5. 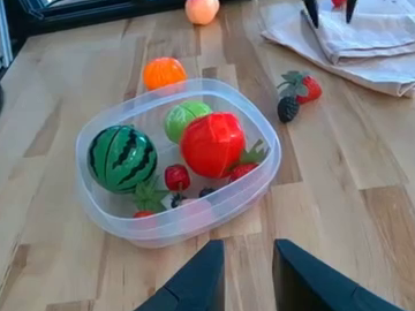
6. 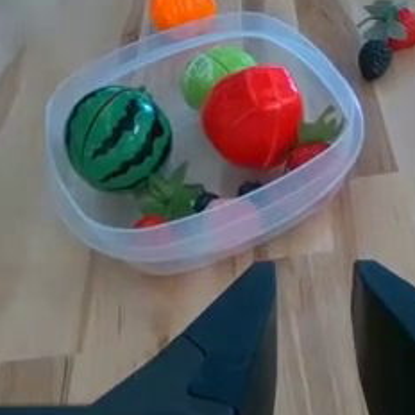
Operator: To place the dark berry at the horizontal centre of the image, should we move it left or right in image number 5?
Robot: left
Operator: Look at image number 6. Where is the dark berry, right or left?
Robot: right
